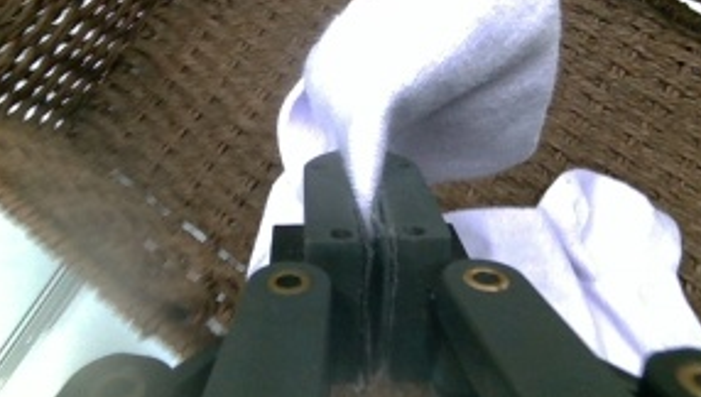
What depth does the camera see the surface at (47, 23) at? 0.23 metres.
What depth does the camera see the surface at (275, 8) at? 0.30 metres.
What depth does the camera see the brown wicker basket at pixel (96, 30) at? 0.26 metres.
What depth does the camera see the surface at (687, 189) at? 0.27 metres.
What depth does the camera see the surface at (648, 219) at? 0.26 metres.
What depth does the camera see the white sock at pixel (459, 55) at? 0.10 metres.
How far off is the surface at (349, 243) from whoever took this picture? 0.08 metres.
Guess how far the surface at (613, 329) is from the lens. 0.25 metres.
